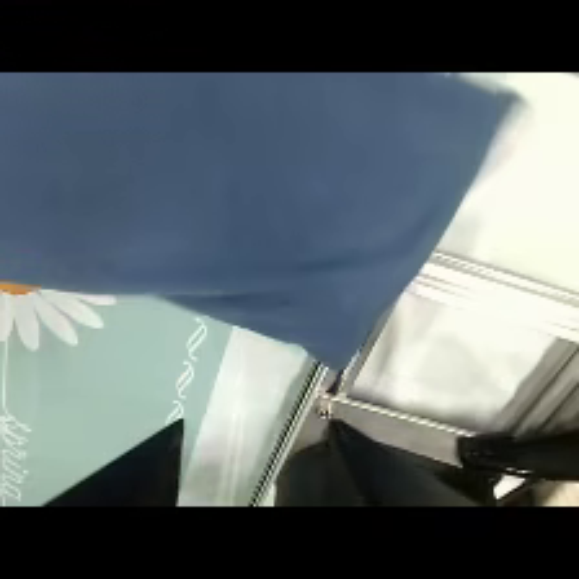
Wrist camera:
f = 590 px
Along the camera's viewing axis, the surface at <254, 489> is 470 millimeters out.
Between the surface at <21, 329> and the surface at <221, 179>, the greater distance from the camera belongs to the surface at <21, 329>.
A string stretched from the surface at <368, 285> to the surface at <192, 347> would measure 122 millimeters.
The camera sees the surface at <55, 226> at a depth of 333 millimeters.
